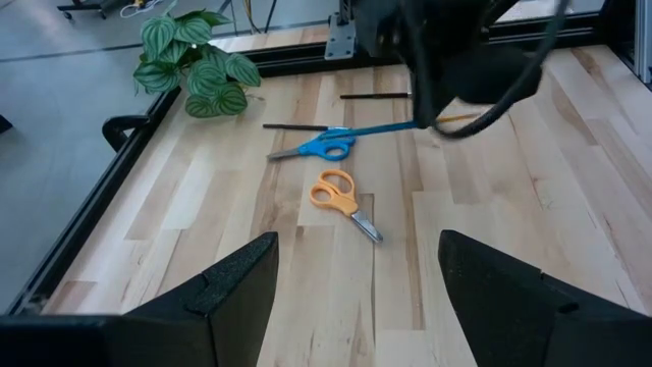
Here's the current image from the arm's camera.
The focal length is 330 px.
What is the separation between the fingertips and the orange scissors at <340, 202>? Reply in plain English.
Distance from the fingertips to the orange scissors at <340, 202>: 270 mm.
How far off are the gripper fingertips from the blue scissors at <322, 144>? Reply in plain English.
Distance from the fingertips to the blue scissors at <322, 144>: 349 mm.
